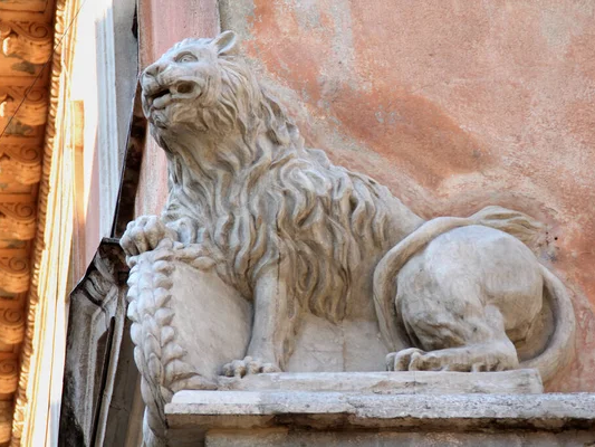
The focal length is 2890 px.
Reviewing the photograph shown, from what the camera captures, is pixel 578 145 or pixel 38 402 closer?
pixel 578 145

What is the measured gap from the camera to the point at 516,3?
973cm

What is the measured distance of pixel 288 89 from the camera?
30.4ft

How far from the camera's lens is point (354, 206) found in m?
8.59

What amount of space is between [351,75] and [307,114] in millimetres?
272

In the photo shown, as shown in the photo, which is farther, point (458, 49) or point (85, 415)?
point (85, 415)

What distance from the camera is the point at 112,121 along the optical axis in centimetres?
1400

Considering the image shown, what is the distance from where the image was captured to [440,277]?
8.35m

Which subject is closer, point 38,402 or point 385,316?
point 385,316

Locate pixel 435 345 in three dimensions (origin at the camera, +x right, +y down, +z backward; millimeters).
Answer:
(397, 351, -8302)

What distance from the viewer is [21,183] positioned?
18.3 metres

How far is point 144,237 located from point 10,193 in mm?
9973

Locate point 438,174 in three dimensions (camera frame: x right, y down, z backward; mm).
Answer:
(446, -154, -9185)

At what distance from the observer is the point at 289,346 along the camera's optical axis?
334 inches

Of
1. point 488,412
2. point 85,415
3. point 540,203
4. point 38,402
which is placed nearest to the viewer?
point 488,412

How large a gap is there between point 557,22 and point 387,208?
1.36 meters

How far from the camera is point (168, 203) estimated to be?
872 centimetres

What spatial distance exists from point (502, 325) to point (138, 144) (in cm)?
414

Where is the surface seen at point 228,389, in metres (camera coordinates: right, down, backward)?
(-0.19, 0.46, -7.98)

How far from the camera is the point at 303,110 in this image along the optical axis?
9205 millimetres

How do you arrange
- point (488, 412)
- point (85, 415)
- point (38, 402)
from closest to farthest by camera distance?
point (488, 412) → point (85, 415) → point (38, 402)

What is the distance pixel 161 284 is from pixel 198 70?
67 cm

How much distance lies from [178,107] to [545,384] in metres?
1.36
